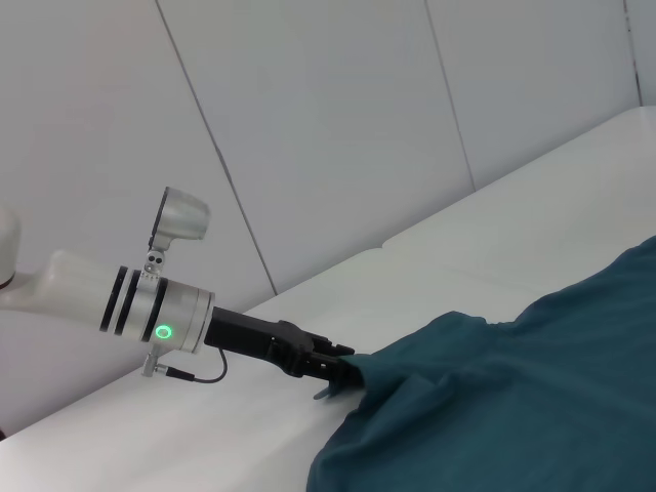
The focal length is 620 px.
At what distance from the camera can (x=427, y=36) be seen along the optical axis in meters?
0.973

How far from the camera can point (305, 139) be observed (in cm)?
92.2

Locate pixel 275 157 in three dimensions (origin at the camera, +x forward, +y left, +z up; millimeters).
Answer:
(908, 86, 133)

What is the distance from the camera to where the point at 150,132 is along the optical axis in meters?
0.826

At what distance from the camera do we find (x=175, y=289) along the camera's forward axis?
541 mm

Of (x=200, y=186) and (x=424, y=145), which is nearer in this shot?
(x=200, y=186)

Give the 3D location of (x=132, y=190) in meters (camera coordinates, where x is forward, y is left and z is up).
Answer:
(0.833, 0.268, 0.078)

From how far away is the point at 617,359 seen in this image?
51.8 centimetres

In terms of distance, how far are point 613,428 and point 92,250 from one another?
655mm

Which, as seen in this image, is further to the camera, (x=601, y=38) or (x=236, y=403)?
(x=601, y=38)

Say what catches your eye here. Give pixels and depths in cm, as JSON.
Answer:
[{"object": "shirt", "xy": [533, 401], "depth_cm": 49.8}]

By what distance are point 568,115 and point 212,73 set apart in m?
0.652

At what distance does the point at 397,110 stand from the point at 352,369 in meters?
0.511

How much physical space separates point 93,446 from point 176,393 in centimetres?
10.5

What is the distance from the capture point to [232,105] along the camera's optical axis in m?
0.865

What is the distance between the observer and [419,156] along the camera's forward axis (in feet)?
3.324

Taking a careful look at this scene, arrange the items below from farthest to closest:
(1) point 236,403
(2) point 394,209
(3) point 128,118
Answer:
(2) point 394,209
(3) point 128,118
(1) point 236,403

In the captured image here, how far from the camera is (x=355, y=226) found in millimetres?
987
